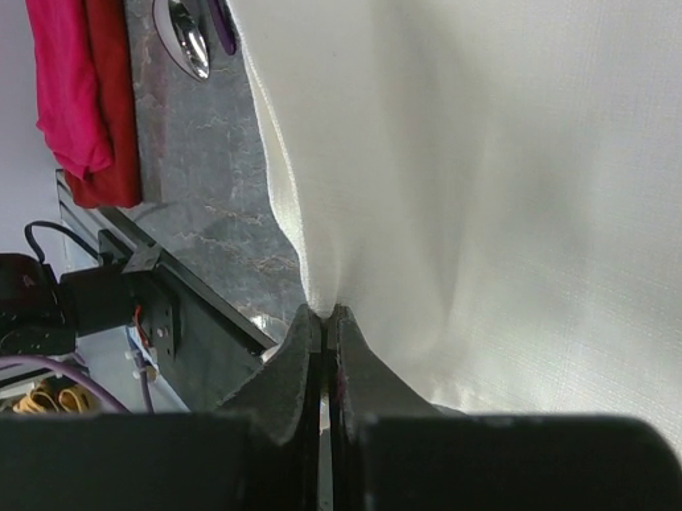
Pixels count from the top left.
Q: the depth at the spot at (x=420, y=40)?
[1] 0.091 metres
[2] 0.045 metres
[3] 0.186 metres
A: [3]
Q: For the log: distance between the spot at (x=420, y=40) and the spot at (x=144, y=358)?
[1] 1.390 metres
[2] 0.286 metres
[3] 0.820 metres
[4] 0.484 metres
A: [4]
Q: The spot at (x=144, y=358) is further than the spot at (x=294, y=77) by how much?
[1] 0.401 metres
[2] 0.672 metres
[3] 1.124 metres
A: [1]
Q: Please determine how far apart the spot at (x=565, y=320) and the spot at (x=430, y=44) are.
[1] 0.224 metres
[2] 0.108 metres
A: [2]
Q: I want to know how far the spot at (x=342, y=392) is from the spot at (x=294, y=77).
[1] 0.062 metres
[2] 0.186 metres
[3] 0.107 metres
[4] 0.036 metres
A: [3]
